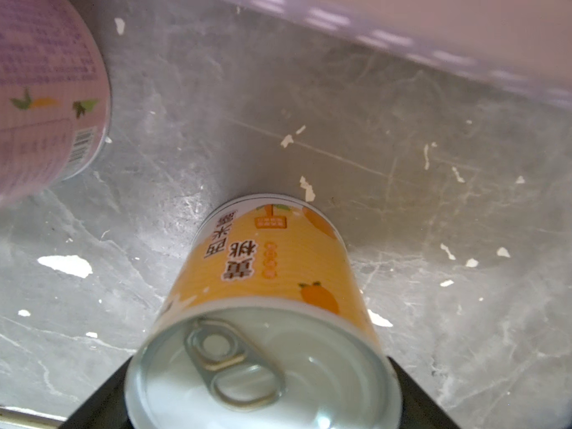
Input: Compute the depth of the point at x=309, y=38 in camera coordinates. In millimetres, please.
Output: 97 millimeters
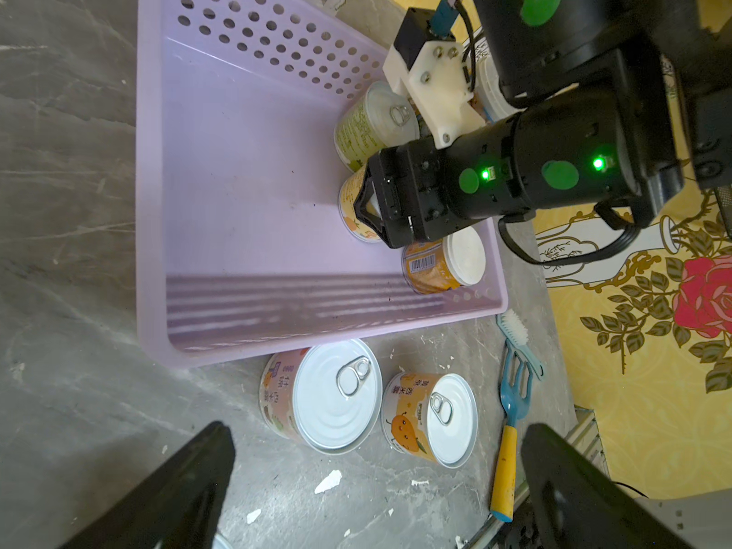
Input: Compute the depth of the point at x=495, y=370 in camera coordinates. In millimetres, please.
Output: 457 millimeters
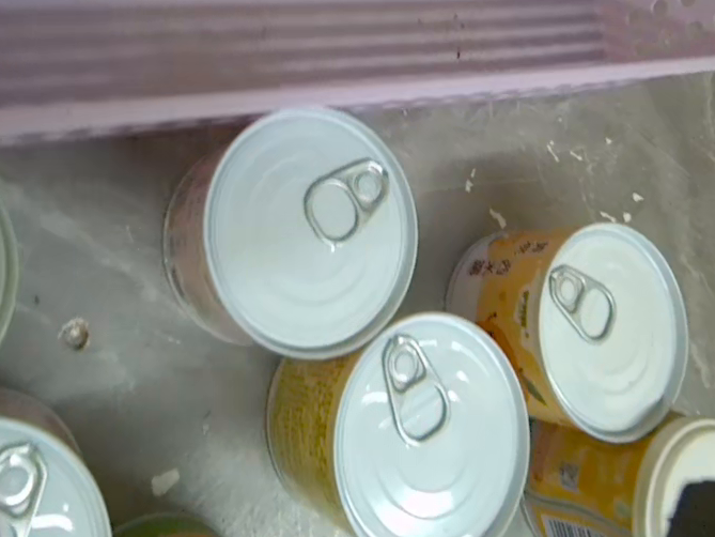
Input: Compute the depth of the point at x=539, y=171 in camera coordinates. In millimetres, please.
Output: 356 millimeters
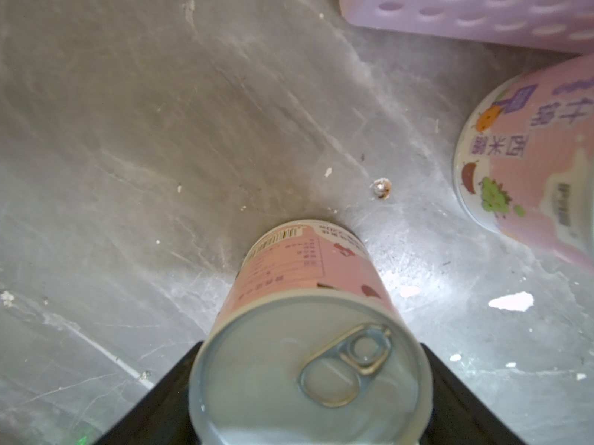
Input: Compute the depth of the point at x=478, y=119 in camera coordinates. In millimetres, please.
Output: 109 millimeters
